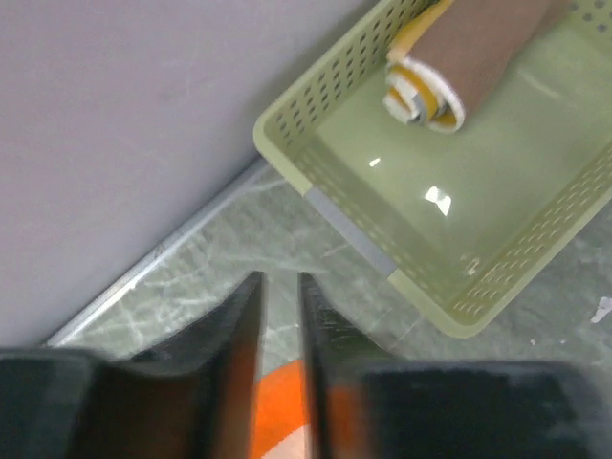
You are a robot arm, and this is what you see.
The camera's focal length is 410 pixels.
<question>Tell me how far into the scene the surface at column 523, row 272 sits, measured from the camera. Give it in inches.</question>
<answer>approximately 10.8 in</answer>
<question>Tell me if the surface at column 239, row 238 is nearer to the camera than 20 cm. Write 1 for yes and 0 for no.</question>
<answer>0</answer>
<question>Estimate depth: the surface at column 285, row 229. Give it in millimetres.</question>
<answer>approximately 371 mm</answer>
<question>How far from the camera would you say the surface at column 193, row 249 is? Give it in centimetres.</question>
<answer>approximately 37.7 cm</answer>
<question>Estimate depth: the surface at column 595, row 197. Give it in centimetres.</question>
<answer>approximately 27.7 cm</answer>
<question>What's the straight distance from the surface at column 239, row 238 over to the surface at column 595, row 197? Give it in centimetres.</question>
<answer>approximately 27.3 cm</answer>
